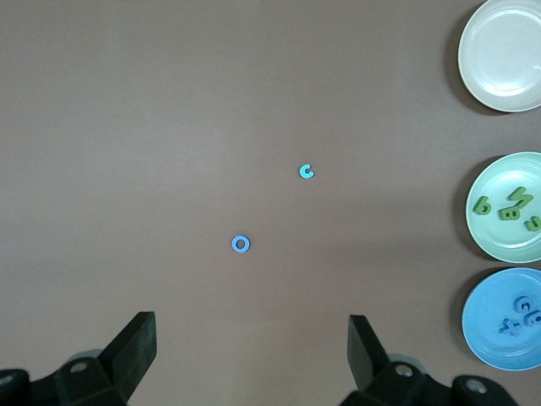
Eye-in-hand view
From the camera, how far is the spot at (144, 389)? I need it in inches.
approximately 25.7 inches
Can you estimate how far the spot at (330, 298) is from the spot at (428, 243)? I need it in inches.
approximately 8.3 inches
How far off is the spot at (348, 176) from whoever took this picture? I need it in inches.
approximately 23.7 inches
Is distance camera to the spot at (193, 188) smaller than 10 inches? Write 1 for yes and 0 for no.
0
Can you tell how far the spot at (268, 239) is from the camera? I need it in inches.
approximately 24.3 inches
